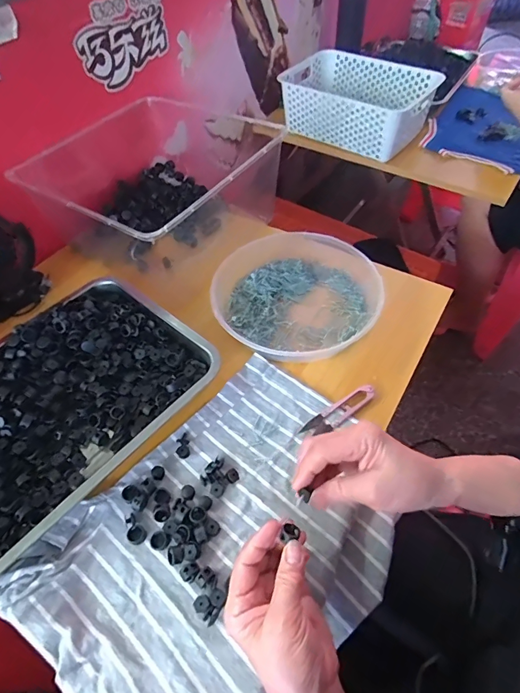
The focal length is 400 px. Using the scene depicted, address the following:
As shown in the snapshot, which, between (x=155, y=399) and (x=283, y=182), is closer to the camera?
(x=155, y=399)

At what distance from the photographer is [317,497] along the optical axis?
34.0cm

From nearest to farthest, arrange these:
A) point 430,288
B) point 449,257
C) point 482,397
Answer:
1. point 430,288
2. point 482,397
3. point 449,257

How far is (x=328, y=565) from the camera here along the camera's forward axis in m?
0.374

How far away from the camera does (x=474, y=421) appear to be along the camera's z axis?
101.4cm

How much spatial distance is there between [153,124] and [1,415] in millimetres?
568

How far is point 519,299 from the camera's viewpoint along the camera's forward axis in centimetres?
98.9

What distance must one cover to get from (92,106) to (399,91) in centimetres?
67.2

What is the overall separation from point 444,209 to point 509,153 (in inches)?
17.58

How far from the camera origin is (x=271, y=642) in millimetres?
296

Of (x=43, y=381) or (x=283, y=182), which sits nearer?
(x=43, y=381)

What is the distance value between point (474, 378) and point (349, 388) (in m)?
0.765

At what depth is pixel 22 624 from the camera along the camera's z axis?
1.134 feet

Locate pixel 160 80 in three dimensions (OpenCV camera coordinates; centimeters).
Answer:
(-17.5, -47.0, 70.6)

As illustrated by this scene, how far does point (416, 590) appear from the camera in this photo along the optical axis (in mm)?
409

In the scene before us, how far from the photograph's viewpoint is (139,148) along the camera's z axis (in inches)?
29.04

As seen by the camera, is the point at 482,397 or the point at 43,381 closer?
the point at 43,381

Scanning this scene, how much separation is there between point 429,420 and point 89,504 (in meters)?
0.877

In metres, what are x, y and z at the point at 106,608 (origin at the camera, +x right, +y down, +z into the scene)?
(-0.140, 0.238, 0.364)

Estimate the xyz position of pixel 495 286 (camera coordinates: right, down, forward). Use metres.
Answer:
(0.702, -0.180, 1.192)

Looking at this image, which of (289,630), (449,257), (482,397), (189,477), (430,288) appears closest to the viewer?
(289,630)

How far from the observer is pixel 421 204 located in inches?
50.91

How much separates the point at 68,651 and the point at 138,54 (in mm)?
793
